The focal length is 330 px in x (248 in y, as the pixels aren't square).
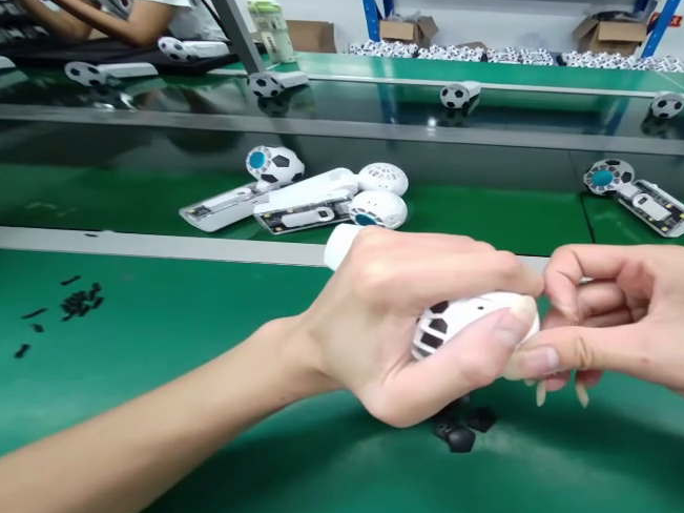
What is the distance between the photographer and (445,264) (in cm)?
10.5

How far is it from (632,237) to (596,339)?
1.313 ft

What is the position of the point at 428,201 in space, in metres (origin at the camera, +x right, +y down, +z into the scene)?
(0.127, -0.112, 0.489)

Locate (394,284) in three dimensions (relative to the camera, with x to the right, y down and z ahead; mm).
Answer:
(16, 11, 104)

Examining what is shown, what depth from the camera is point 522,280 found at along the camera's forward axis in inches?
4.25

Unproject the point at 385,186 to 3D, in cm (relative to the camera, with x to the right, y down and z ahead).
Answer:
(5.3, -11.5, 41.7)

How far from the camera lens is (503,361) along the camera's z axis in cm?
9.1

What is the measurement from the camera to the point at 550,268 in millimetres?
124

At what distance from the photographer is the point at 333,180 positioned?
427mm

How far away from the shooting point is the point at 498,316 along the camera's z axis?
0.09 meters

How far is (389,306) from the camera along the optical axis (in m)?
0.11

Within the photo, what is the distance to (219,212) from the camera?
453 millimetres

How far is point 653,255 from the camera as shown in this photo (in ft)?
0.32

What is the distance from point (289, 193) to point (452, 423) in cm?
36.1
